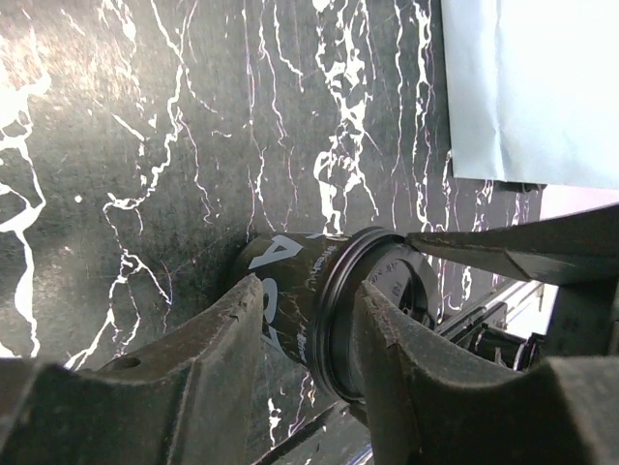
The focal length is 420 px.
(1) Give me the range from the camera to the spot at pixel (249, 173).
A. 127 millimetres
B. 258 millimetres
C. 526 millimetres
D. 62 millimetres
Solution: B
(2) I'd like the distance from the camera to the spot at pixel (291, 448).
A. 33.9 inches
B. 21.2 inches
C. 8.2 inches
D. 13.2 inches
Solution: D
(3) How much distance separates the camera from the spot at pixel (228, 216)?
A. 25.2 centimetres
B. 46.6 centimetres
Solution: A
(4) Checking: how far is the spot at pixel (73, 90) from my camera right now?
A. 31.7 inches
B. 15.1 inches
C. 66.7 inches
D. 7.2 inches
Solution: D
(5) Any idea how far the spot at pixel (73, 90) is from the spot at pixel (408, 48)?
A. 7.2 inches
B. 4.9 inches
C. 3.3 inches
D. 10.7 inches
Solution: D
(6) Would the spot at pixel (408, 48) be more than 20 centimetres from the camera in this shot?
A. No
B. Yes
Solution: B
